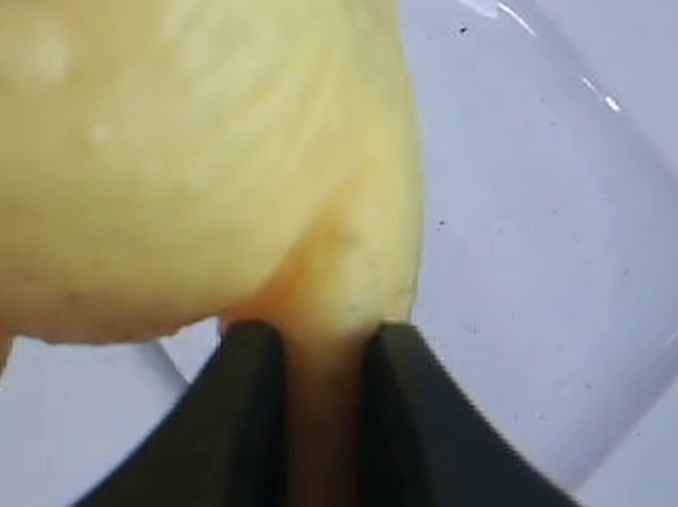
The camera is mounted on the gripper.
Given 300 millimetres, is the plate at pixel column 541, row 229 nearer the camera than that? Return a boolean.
False
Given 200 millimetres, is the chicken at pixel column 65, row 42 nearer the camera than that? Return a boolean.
True
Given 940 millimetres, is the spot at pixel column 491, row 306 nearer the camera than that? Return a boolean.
True
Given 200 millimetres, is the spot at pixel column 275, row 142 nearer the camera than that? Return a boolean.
True
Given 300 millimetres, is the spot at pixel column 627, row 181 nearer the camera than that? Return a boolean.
False
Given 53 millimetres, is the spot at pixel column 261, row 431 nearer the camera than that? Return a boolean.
False
